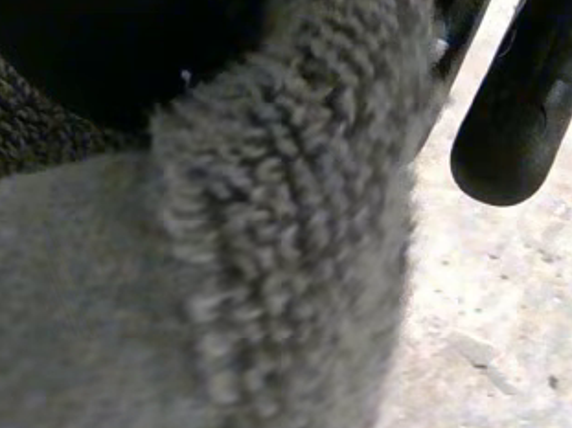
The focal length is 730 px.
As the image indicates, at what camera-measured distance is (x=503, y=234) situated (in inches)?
26.79

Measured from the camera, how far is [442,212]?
688 millimetres

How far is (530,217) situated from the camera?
684 mm

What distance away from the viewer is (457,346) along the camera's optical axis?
651 millimetres

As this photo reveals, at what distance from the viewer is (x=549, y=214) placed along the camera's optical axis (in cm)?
68.5

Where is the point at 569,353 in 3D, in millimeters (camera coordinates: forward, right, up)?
(646, 250, -123)

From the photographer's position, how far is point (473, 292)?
0.67 meters

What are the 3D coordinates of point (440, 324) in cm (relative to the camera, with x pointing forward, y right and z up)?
(65.7, 13.8, -9.9)

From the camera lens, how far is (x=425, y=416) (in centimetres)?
63.4

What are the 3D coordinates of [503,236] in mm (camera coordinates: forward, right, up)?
(680, 202, -20)

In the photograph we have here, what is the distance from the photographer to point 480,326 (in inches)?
25.83

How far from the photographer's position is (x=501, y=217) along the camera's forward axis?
685mm
